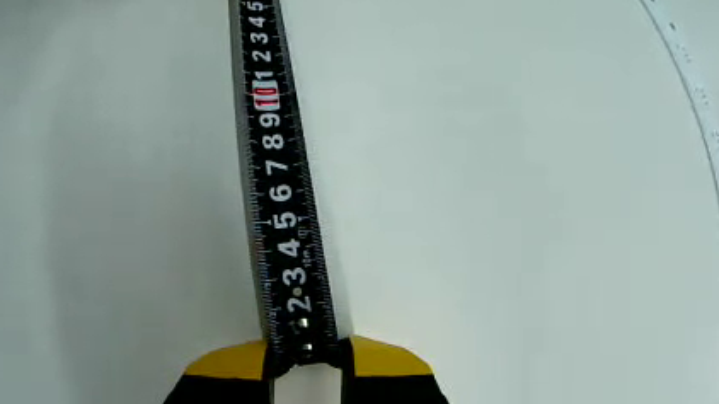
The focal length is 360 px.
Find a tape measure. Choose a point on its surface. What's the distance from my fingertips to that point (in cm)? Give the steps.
Where the fingertips would meet: at (319, 325), depth ≈ 12.5 cm
Tape measure: at (281, 217), depth ≈ 11.8 cm
Forward = object depth − fingertip depth = 11.8 − 12.5 = -0.7 cm
Right of the fingertips ≈ -1.3 cm
Down from the fingertips ≈ -4.3 cm
Straight-line distance = √(forward² + right² + down²) = √((-0.7)² + (-1.3)² + (-4.3)²) = 4.5 cm
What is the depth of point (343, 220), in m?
0.14
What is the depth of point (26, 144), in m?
0.15
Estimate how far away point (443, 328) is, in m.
0.13
